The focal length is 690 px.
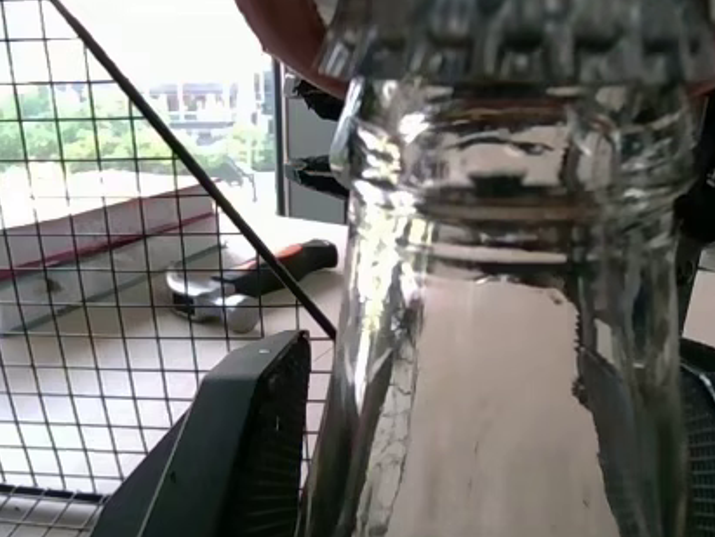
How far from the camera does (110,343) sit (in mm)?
404

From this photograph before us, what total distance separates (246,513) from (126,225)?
471 millimetres

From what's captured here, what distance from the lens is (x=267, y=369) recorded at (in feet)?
0.26

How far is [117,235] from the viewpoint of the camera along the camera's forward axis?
495mm

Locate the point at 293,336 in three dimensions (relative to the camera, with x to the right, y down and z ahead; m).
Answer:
(-0.009, 0.009, 0.096)

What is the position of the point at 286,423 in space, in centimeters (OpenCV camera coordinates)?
(-0.8, 1.8, 7.9)

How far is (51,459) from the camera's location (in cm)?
29.3

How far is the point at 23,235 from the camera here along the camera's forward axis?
434 mm

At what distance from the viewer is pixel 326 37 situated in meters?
0.07

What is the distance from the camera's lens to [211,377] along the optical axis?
0.08 metres

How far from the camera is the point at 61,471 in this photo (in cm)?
28.2

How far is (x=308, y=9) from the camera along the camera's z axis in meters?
0.07

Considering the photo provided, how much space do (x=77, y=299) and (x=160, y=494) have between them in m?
0.43

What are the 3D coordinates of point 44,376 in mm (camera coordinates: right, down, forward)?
(-162, 56, 365)

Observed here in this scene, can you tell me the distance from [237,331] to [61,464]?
149 millimetres

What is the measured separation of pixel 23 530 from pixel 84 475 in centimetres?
3.2
